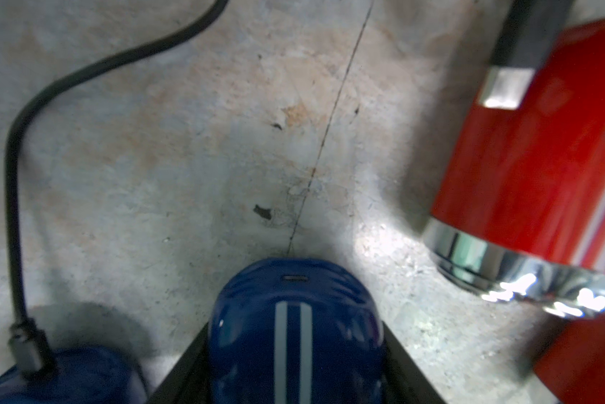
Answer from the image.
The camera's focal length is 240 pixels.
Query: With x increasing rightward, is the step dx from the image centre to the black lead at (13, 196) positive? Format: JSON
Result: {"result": "no"}
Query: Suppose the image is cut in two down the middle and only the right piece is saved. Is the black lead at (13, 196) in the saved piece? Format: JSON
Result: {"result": "no"}
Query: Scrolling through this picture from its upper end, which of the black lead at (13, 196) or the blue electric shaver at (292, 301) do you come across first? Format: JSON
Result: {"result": "the black lead"}
